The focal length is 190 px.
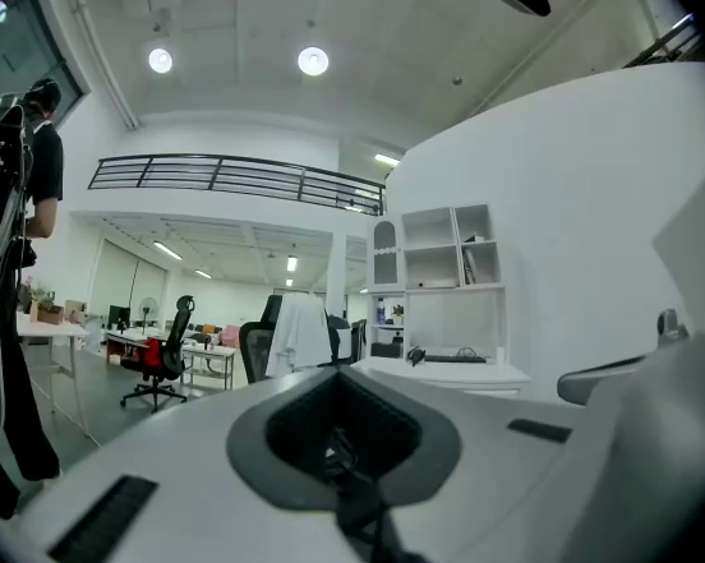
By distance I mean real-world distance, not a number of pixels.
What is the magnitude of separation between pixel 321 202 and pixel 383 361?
2.86 m

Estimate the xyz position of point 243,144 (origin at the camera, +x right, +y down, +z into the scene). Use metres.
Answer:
(-2.010, -2.591, 2.796)

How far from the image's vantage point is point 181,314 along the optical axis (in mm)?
1345

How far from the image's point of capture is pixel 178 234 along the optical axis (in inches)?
113.06

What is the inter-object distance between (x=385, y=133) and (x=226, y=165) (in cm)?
358.1

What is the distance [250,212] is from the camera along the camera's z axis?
8.112 feet

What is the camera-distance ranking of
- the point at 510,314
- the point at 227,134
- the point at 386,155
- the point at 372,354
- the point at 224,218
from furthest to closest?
the point at 386,155, the point at 227,134, the point at 224,218, the point at 372,354, the point at 510,314

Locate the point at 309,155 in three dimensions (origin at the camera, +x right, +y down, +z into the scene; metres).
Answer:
(-0.816, -2.535, 3.342)

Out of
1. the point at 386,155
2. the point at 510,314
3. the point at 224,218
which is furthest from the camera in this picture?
the point at 386,155

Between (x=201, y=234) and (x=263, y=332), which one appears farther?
(x=201, y=234)

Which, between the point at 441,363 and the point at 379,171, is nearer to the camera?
the point at 441,363

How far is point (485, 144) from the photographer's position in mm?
1472

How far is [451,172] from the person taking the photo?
76.48 inches

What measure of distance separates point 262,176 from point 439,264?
10.004ft

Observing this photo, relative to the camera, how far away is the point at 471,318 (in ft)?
5.38

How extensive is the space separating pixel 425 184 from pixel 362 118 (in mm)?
2846

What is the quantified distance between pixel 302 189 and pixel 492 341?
130.43 inches

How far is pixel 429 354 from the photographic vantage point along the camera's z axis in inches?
54.52

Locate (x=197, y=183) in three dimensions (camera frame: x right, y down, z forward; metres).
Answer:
(-2.467, -1.590, 2.303)

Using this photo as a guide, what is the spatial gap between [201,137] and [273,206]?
232.4cm

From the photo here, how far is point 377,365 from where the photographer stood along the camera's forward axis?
1.16 meters

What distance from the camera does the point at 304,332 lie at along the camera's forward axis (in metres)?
0.85

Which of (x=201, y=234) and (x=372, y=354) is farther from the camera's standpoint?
(x=201, y=234)
